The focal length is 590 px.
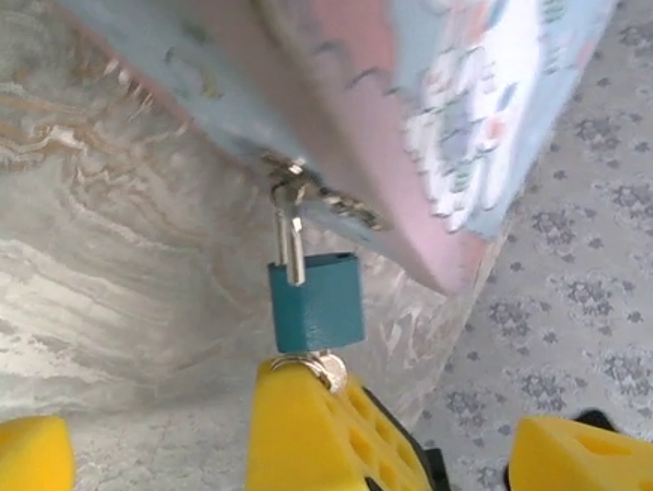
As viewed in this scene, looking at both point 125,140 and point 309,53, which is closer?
point 309,53

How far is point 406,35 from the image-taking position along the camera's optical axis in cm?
9.1

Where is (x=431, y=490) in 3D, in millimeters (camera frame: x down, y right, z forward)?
(79, 34, 195)

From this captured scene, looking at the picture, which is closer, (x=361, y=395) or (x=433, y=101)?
(x=433, y=101)

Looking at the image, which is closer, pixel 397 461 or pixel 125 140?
pixel 125 140

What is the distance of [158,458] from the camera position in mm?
231

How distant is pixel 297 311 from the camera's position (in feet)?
0.513

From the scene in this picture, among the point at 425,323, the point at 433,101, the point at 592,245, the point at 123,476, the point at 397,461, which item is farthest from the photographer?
the point at 592,245

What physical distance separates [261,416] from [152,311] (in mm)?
54

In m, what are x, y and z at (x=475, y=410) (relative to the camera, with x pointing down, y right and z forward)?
(0.190, 0.170, 0.697)

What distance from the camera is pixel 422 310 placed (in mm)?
472

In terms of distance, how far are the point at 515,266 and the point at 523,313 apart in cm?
5.4

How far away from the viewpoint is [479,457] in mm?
689

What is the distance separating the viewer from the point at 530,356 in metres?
0.684

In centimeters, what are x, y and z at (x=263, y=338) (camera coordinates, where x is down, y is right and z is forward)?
(4.2, -2.9, 26.4)

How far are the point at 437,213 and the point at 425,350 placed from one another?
1.339ft

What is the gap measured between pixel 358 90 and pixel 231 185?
4.59 inches

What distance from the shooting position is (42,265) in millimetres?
144

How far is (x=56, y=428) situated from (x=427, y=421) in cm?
67.5

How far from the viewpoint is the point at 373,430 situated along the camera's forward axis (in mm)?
180

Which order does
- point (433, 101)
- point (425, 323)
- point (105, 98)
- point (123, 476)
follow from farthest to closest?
point (425, 323) > point (123, 476) > point (105, 98) > point (433, 101)

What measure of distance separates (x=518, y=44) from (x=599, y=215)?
595 millimetres

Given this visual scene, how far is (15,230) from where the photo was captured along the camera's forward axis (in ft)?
0.437
